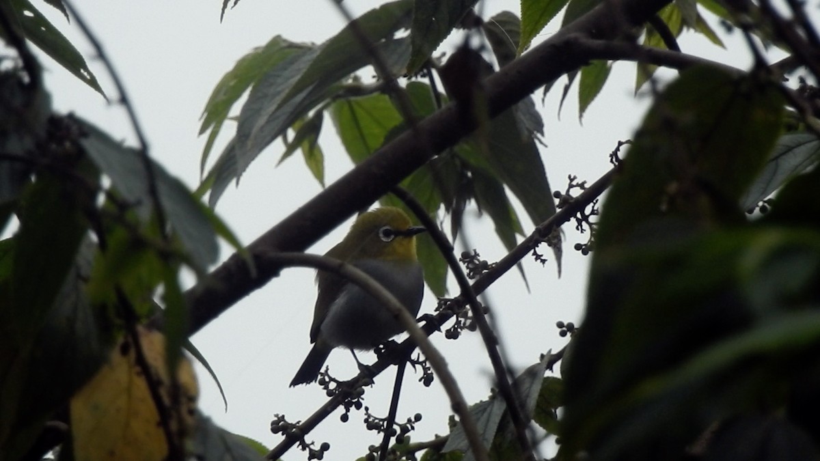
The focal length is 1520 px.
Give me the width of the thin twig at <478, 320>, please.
0.5 cm.
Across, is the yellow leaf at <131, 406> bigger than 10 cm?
Nope.
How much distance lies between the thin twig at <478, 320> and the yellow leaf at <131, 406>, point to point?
17.5 cm.
